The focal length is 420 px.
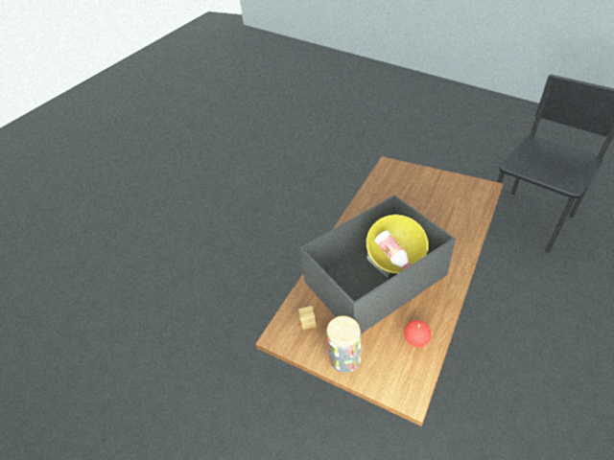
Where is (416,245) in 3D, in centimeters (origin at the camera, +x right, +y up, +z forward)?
(34.0, -4.9, 129.4)

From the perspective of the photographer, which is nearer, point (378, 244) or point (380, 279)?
point (378, 244)

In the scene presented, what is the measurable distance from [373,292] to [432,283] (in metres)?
0.287

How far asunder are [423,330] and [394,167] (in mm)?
825

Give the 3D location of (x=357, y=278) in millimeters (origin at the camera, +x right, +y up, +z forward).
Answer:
(164, -158, 1365)

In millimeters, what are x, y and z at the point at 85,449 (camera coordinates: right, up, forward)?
(-1029, -1024, 1947)

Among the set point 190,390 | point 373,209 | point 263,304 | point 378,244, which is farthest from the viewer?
point 263,304

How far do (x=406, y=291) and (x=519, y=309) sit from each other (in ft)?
4.446

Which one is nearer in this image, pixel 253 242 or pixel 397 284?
pixel 397 284

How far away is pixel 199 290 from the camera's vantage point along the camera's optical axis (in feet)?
8.363

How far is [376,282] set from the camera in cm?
134.7

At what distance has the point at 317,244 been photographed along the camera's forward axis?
1.287 meters

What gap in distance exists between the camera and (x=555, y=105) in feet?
7.794

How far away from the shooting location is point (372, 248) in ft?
4.253

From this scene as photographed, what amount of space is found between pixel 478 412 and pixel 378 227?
117.4cm

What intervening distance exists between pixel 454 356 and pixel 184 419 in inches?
53.42

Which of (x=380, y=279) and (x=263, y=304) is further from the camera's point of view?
(x=263, y=304)

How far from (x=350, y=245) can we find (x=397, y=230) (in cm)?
16.8

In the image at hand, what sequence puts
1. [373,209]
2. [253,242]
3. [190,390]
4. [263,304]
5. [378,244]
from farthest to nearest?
[253,242] > [263,304] > [190,390] > [373,209] > [378,244]

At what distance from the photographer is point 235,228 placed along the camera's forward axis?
9.540 ft

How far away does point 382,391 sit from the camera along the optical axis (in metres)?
1.100

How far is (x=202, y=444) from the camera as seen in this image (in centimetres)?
191.7

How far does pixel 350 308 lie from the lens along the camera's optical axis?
3.697 ft
